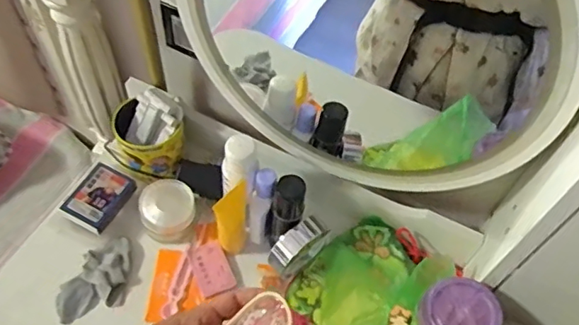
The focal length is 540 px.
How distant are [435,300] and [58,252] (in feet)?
1.493

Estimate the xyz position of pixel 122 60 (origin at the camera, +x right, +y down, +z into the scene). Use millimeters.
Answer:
(-235, -143, 762)

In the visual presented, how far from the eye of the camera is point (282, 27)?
5.173 feet

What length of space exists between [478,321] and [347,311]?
0.131 meters

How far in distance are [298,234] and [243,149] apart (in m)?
0.123

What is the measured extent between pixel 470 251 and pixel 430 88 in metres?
0.377

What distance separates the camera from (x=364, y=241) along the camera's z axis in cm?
70.5

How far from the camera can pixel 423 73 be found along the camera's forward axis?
0.941m

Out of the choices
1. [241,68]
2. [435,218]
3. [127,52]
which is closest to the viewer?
[435,218]

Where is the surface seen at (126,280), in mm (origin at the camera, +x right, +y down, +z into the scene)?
(-201, 145, 669)

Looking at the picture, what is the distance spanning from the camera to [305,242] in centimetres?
63.7

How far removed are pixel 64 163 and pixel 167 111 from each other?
1.244 ft

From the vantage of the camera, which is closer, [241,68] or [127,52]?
[127,52]

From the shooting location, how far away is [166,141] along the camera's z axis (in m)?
0.691

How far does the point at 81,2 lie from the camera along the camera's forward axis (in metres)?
0.678

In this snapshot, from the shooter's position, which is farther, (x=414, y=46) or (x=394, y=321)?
(x=414, y=46)

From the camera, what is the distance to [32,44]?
0.868 meters

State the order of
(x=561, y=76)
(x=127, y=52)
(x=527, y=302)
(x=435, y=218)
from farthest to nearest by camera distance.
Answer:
(x=127, y=52) → (x=435, y=218) → (x=527, y=302) → (x=561, y=76)

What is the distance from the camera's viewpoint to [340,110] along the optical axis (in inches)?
27.17

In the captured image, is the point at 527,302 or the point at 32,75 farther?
the point at 32,75

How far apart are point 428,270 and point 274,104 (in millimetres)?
275

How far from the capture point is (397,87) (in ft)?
3.306

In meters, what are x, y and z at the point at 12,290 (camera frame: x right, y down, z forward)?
(-0.331, 0.152, 0.649)
